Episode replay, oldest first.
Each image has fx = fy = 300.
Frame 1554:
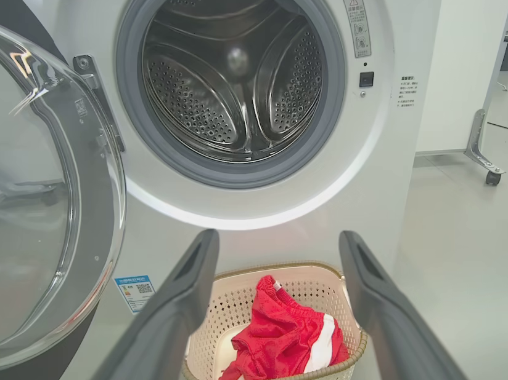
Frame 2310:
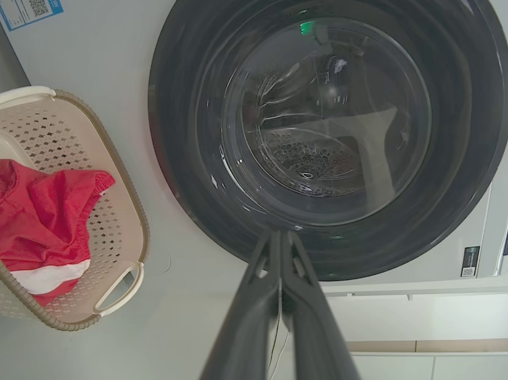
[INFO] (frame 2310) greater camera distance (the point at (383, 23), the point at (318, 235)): The point at (318, 235).
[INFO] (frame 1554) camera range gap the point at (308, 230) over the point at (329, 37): 158 millimeters.
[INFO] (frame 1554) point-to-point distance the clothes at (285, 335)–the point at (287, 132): 323 millimeters.
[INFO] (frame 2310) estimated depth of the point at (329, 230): 445 millimeters.
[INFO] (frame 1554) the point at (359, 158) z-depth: 500 millimeters.
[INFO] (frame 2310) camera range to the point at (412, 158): 394 millimeters.
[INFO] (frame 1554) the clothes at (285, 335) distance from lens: 465 millimeters.
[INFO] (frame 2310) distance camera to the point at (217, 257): 564 millimeters.
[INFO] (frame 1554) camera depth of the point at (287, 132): 506 millimeters.
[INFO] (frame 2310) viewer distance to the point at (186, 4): 348 millimeters.
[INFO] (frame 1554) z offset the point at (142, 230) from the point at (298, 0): 176 millimeters.
